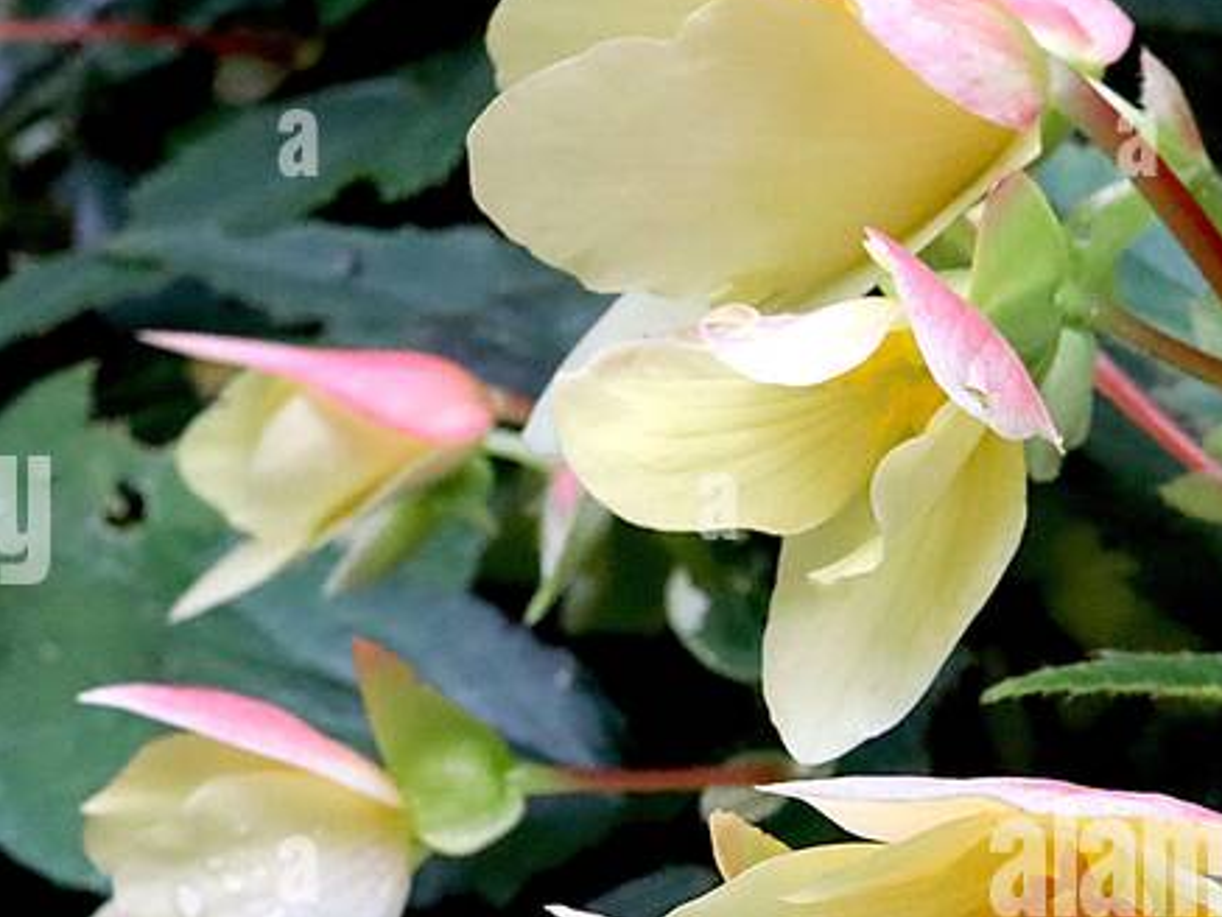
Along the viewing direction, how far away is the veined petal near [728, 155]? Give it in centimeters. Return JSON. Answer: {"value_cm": 28.4}
